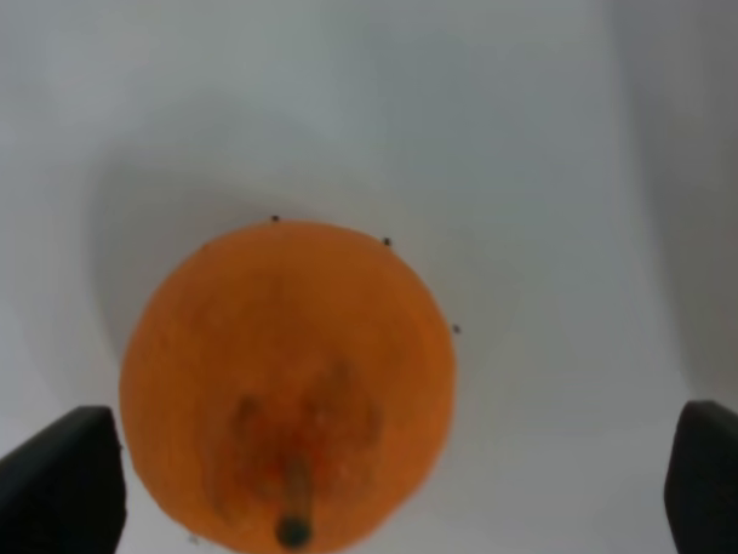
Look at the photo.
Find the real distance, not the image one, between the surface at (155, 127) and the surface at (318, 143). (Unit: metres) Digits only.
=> 0.048
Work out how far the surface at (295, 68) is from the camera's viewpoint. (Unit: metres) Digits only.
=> 0.221
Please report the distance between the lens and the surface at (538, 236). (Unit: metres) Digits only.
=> 0.224
